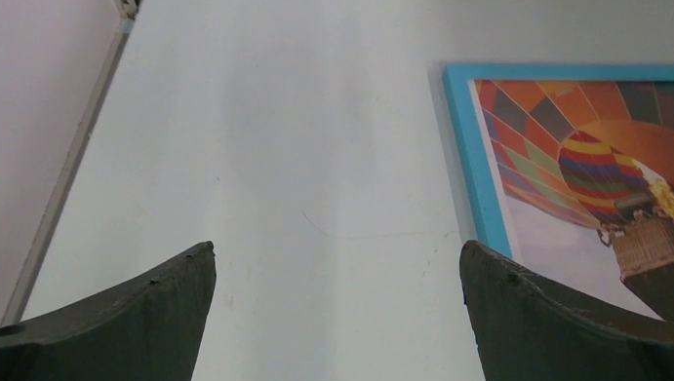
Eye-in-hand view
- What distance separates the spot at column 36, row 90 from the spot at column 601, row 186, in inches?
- 23.0 inches
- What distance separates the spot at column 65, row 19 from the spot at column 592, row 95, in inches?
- 24.0 inches
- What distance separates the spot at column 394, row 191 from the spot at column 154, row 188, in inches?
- 9.3 inches
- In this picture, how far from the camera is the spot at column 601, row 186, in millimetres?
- 421 millimetres
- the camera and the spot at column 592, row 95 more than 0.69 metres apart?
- nope
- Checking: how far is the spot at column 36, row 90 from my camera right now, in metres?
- 0.430 metres
